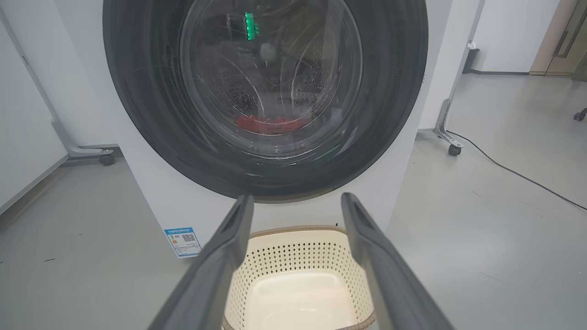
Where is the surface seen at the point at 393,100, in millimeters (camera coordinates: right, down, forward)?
(157, -98, 352)

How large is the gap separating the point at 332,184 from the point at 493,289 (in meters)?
0.484

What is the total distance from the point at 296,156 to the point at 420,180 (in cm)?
65.1

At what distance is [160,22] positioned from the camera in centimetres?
28.5

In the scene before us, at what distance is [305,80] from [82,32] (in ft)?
1.090

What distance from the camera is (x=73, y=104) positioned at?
0.810 metres

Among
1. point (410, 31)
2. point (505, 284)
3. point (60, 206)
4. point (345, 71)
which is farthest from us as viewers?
point (60, 206)

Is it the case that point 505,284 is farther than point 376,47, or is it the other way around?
point 505,284

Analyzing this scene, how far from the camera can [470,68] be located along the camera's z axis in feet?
7.850

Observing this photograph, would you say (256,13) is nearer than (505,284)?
Yes

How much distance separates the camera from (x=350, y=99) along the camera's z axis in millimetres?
392

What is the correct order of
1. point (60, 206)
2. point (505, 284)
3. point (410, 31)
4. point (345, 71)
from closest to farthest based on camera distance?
point (410, 31) → point (345, 71) → point (505, 284) → point (60, 206)

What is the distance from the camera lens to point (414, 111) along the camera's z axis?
0.414 metres

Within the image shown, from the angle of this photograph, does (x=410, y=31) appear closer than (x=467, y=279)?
Yes

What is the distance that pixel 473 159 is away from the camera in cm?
97.6

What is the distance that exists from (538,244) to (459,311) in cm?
38.4

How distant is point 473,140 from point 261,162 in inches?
48.56

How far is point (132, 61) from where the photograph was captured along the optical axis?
281mm

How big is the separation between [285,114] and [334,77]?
11.6 cm

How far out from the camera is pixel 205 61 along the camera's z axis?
1.157 ft

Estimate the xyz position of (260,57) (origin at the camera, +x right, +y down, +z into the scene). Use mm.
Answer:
(-58, -179, 375)

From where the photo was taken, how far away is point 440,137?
1.096m

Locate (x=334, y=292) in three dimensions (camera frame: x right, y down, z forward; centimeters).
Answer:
(9.0, 29.6, 49.8)
